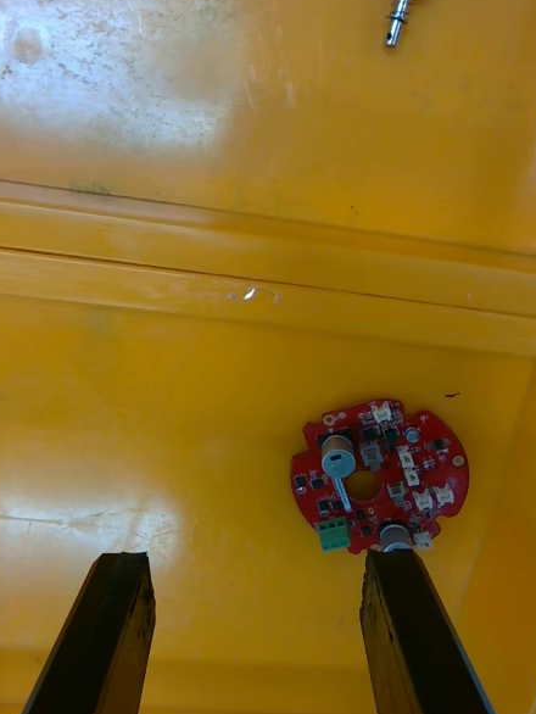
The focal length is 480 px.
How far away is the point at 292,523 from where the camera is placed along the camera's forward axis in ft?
0.883

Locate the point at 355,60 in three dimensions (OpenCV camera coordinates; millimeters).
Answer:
(37, -127, 200)

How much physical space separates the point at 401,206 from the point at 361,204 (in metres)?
0.019

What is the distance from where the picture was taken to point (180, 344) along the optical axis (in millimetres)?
233

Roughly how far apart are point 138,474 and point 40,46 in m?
0.202

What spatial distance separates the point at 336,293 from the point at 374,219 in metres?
0.075

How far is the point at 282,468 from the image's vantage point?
25.8 centimetres

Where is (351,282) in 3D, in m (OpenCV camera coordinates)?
(0.029, -0.026, 0.164)

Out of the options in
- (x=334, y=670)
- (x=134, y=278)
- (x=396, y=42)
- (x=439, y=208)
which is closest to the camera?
(x=134, y=278)

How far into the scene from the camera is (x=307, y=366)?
24.0cm

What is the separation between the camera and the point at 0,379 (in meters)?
0.233

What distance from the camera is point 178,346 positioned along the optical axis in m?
0.233

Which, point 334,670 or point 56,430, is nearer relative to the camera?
point 56,430

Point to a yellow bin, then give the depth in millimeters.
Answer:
(163,425), 246 millimeters

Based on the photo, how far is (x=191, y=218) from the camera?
210 mm

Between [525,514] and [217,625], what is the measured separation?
186 mm

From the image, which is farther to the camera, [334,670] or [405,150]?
[334,670]

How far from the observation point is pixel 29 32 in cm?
18.8
